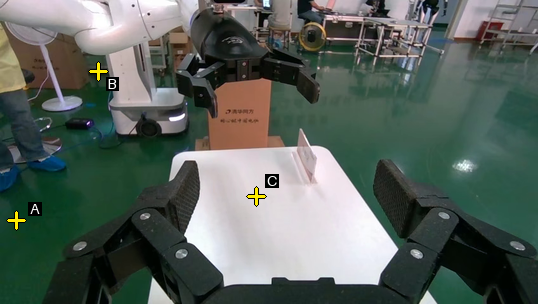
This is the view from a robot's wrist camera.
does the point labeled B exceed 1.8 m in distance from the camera Yep
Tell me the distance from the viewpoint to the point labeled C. Looks like 0.79 m.
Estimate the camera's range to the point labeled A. 1.58 m.
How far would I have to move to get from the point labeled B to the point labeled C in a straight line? Somewhere around 3.92 m.
